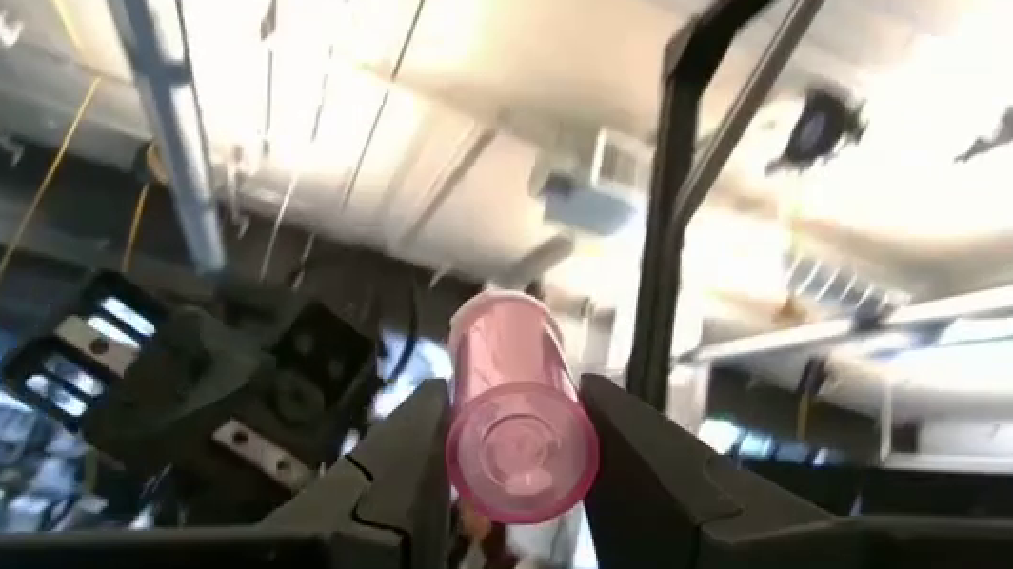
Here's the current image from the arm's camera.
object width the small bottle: 19 millimeters
